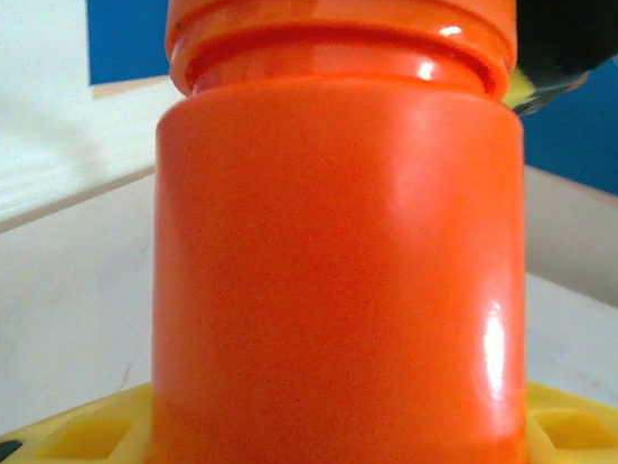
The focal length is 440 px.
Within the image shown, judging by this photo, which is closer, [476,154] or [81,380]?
[476,154]

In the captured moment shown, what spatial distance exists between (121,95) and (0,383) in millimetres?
359

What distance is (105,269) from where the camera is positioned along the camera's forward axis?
0.434 metres

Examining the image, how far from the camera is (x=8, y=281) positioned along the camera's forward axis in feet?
1.298

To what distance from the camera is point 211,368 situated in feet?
0.175

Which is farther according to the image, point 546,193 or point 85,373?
point 546,193

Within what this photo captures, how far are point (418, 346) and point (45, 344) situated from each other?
1.231ft

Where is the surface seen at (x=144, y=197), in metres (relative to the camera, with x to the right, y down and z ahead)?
(-0.207, -0.043, 0.563)

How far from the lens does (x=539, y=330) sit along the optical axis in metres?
0.488

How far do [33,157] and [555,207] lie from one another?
654 mm

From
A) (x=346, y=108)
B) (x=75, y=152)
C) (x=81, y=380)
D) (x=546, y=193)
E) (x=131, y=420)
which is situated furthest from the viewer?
(x=546, y=193)

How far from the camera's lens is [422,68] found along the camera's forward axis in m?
0.055

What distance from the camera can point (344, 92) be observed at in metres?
0.049

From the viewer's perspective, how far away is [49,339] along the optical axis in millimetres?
353

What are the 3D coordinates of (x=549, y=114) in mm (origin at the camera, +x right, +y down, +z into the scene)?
(319, -155, 565)

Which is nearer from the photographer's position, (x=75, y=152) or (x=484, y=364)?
(x=484, y=364)

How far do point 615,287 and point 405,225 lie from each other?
0.709 m

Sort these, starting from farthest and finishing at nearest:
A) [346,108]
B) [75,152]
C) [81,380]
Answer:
[75,152] > [81,380] > [346,108]

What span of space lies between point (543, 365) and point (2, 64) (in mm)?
595

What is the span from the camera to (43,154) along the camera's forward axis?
48.0cm

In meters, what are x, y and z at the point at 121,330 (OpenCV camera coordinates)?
(-0.157, 0.082, 0.374)

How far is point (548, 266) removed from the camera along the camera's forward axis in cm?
63.6

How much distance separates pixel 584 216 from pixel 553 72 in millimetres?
602
